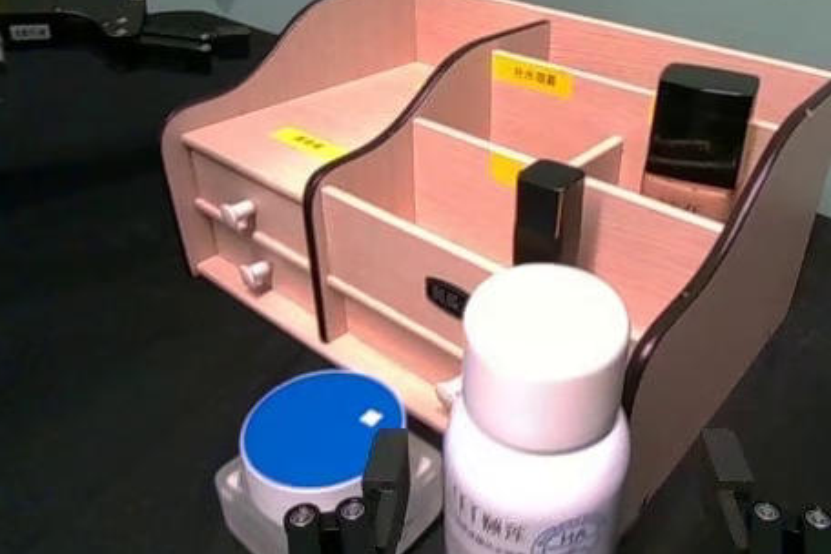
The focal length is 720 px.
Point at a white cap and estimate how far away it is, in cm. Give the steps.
Pixel: (547, 325)
Endpoints: (543, 451), (548, 265)
Size in the image = √((548 - 543)² + (451 - 265)²) = 186 px
Real size ≈ 4.1 cm
Depth = focal length · real size / size in the image = 720 · 4.1 / 186 = 15.9 cm
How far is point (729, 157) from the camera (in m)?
0.280
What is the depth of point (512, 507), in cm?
15.2
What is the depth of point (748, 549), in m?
0.132
